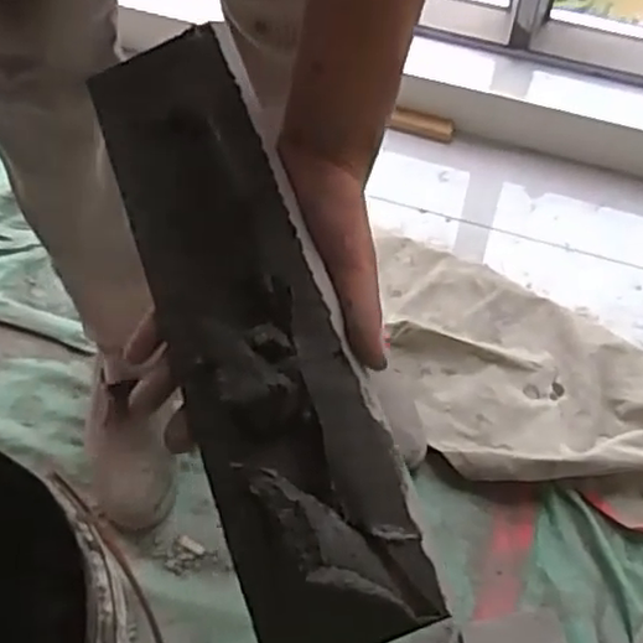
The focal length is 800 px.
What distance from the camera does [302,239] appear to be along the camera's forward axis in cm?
46.9

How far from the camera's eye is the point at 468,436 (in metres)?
0.967

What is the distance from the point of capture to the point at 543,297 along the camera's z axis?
1.106 metres

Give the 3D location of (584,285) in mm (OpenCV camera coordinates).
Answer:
(369, -50, 1116)

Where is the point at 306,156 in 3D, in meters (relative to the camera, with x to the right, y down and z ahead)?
(-0.009, -0.099, 0.485)

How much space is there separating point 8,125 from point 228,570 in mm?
511

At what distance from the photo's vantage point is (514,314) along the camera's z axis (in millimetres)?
1088

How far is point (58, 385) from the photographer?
1.009 meters

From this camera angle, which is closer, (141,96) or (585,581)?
(141,96)

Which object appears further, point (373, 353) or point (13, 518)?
point (13, 518)

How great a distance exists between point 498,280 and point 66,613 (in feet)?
2.495

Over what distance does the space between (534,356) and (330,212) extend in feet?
2.135

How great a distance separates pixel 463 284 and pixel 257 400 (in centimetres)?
72.4

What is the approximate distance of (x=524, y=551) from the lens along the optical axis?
2.961 ft

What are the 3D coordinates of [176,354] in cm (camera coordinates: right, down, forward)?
(-8.3, 1.9, 45.9)

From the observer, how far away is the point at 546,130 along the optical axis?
129.6cm

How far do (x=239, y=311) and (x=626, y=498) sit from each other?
670 millimetres

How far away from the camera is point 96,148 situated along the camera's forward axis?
2.382 feet

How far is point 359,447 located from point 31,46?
426 millimetres

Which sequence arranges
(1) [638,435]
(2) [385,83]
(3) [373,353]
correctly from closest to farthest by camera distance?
(3) [373,353], (2) [385,83], (1) [638,435]

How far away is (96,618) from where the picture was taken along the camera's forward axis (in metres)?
0.498

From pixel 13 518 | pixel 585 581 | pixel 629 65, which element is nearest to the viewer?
pixel 13 518

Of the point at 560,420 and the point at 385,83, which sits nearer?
the point at 385,83
